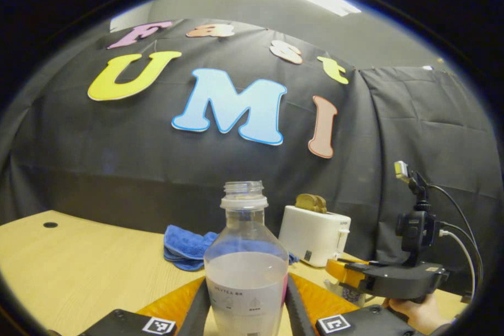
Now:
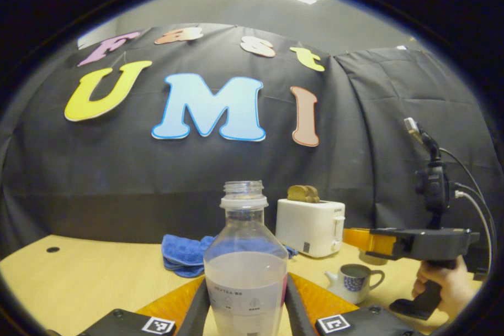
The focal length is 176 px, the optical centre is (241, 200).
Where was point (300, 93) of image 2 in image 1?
[321, 103]
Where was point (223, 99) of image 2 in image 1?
[246, 99]
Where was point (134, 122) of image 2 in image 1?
[155, 110]
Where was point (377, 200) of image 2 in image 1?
[381, 219]
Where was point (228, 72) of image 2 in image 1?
[254, 73]
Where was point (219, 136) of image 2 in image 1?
[238, 135]
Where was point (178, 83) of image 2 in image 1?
[204, 78]
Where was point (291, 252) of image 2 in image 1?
[292, 259]
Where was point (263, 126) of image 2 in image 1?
[281, 131]
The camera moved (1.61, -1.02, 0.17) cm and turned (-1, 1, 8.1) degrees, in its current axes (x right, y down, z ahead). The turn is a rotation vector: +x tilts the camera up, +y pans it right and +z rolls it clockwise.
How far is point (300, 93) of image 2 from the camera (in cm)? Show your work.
Match in image 1: (321, 103)
Lens distortion: too large to triangulate
Depth ≈ 59.2 cm
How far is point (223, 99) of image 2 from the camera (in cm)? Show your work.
Match in image 1: (246, 99)
Lens distortion: too large to triangulate
Depth ≈ 48.6 cm
